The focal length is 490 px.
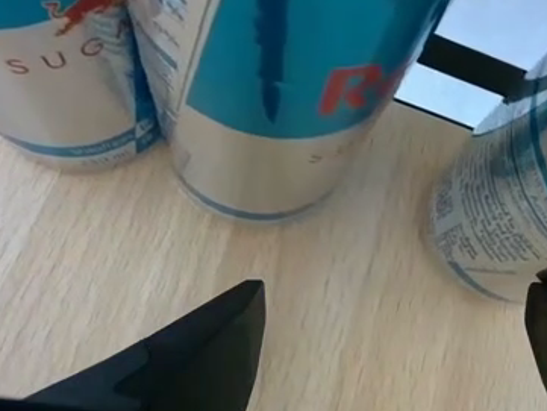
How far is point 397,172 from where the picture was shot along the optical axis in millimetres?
156

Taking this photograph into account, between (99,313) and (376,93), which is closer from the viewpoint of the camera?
(376,93)

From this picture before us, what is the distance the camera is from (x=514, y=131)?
0.102 meters

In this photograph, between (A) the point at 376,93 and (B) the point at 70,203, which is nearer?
(A) the point at 376,93

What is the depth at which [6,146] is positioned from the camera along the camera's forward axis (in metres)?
0.149

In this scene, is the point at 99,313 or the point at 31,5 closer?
the point at 31,5

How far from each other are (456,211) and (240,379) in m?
0.075

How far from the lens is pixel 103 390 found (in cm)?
6.4

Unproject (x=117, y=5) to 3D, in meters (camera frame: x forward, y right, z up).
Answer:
(0.095, -0.028, 0.036)

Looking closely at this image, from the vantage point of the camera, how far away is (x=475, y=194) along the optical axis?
118 mm

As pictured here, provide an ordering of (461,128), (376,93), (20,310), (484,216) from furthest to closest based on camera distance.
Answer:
(461,128)
(20,310)
(484,216)
(376,93)

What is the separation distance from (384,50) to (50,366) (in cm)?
11.5

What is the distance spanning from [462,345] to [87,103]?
4.70 inches

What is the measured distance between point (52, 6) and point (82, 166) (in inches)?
2.38

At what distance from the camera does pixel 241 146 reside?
91 mm

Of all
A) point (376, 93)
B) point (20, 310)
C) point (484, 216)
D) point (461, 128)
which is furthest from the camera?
point (461, 128)

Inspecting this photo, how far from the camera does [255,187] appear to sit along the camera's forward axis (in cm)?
11.2

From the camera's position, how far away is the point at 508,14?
36.8cm

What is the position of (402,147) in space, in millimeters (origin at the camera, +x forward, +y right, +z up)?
(159, 43, 19)

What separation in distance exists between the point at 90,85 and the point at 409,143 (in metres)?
0.098

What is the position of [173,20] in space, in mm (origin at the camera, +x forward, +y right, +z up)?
(66, -12, 24)

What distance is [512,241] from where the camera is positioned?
0.353 feet

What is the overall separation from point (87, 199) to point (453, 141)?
116 millimetres
